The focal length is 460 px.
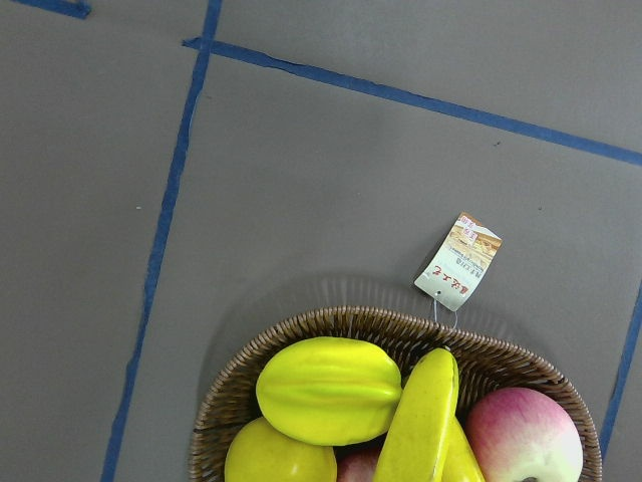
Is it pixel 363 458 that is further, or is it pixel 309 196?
pixel 309 196

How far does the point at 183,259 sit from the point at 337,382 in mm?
153

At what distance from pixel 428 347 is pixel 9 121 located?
0.36 m

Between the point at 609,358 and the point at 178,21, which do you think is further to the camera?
the point at 609,358

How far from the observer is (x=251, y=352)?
0.33 m

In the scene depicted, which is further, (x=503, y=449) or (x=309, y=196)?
(x=309, y=196)

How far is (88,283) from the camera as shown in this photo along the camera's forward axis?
35.8 centimetres

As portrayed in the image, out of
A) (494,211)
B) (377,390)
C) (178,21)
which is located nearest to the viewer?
(377,390)

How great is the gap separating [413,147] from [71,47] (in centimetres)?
27.1

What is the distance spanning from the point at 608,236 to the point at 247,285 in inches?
11.94

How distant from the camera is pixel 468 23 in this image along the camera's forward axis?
36.9 cm

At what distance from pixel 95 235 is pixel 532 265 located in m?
0.35

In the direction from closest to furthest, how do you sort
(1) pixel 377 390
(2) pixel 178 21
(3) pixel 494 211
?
1. (1) pixel 377 390
2. (2) pixel 178 21
3. (3) pixel 494 211

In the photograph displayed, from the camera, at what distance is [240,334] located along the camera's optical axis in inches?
14.53

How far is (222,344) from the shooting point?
0.37 meters

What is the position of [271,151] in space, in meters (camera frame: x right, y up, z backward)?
(-0.040, 0.069, -0.363)

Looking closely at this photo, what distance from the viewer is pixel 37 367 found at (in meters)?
0.36

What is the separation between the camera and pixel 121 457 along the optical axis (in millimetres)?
368

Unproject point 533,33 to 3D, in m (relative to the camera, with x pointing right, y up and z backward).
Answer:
(0.170, 0.166, -0.374)

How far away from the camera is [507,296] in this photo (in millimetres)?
385

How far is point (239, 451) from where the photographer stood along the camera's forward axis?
0.32m

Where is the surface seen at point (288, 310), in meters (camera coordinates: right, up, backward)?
(-0.027, -0.057, -0.371)
